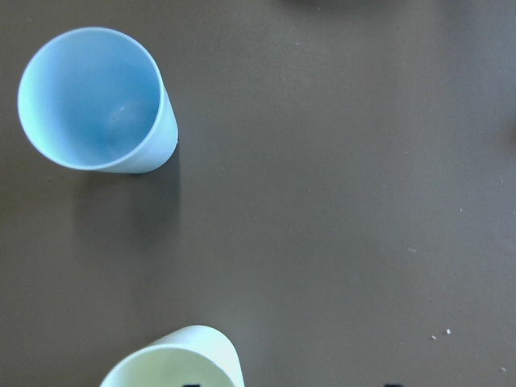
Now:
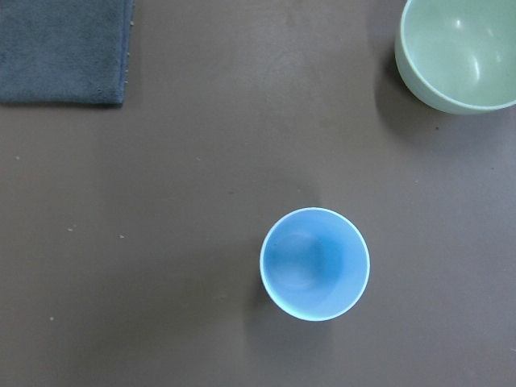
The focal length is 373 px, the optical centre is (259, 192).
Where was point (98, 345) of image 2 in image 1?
out of view
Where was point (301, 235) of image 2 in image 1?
[146, 104]
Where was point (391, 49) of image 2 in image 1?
out of view
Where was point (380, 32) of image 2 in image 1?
out of view
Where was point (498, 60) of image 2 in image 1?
out of view
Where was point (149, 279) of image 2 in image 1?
out of view
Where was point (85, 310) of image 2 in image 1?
out of view
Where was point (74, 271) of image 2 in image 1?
out of view
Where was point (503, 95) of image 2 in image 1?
out of view
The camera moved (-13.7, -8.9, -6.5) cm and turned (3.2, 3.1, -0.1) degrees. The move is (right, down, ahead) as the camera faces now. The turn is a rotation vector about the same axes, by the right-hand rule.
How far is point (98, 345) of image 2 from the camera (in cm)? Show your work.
Same point in image 1: out of view, so can't triangulate
Estimated depth ≈ 32.0 cm
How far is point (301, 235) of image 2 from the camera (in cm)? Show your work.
Same point in image 1: (146, 104)
Lens distortion: small
With the camera's turn undone = (146, 104) rotated by (-3.2, -3.1, 0.1) degrees = (125, 124)
Disparity in x = 125 - 301 = -176 px
Pixels from centre = 125 - 259 = -134 px
Depth = (focal length · move right - pixels from centre · move ahead) / disparity = (373 · (-13.7) - (-134) · (-6.5)) / (-176) = (-5110.1 - 871) / (-176) = -5981.1 / (-176) = 34.0 cm
